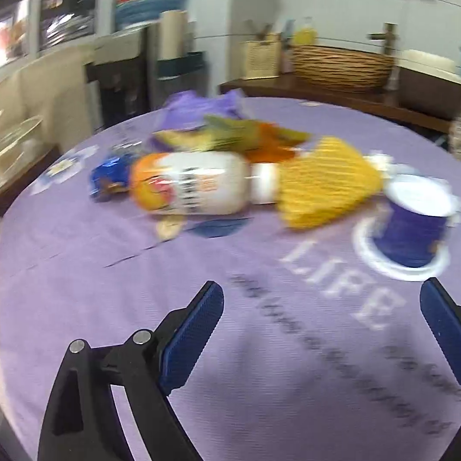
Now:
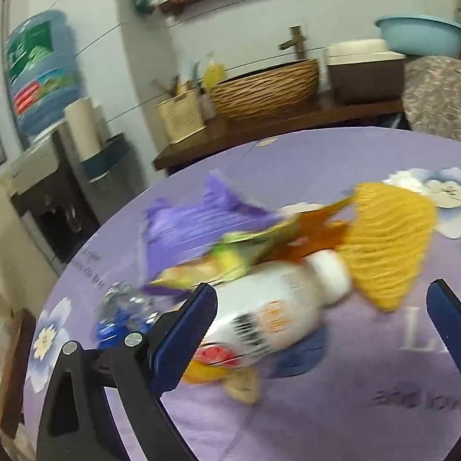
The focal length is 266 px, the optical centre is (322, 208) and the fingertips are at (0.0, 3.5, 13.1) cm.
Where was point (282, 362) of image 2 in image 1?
[202, 225]
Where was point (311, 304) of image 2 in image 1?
[236, 185]
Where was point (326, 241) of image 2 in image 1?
[277, 158]
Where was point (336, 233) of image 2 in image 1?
[283, 156]
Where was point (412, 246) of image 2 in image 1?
[334, 192]
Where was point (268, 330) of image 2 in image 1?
[201, 185]
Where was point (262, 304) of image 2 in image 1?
[206, 168]
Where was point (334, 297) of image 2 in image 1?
[258, 195]
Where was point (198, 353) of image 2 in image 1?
[150, 181]
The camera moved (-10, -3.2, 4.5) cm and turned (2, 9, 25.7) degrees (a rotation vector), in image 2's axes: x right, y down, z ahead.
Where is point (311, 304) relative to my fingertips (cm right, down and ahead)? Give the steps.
In image 1: (236, 185)
Lens distortion: small
With the camera's turn undone = (236, 185) rotated by (-2, -9, -25.7) degrees = (189, 245)
Shift in x = 189 - 311 = -122 px
Pixels from centre = 189 - 322 = -133 px
Depth = (focal length * move right - pixels from centre * move ahead) / shift = (266 * (-10) - (-133) * 4.5) / (-122) = (-2660 - (-598.5)) / (-122) = -2061.5 / (-122) = 16.9 cm
Right of the camera ≈ -0.7 cm
Down from the camera ≈ 6.4 cm
From the fingertips = (right, down, depth) - fingertips = (-0.7, 6.4, 16.9) - (0.0, 3.5, 13.1) = (-0.7, 2.9, 3.8) cm
If I closed now, would that point be between the fingertips? no
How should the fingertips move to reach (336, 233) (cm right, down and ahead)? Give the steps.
In image 1: (283, 156)
Lens distortion: small
With the camera's turn undone = (283, 156) rotated by (-2, -9, -25.7) degrees = (223, 196)
Shift in x = 223 - 336 = -113 px
Pixels from centre = 223 - 322 = -99 px
Depth = (focal length * move right - pixels from centre * move ahead) / shift = (266 * (-10) - (-99) * 4.5) / (-113) = (-2660 - (-445.5)) / (-113) = -2214.5 / (-113) = 19.6 cm
Right of the camera = (x - centre x) * depth / focal length = (336 - 322) * 19.6 / 266 = 1.0 cm
Down from the camera = (y - centre y) * depth / focal length = (233 - 208) * 19.6 / 266 = 1.8 cm
From the fingertips = (right, down, depth) - fingertips = (1.0, 1.8, 19.6) - (0.0, 3.5, 13.1) = (1.0, -1.7, 6.5) cm
If I closed now, would that point be between the fingertips? no
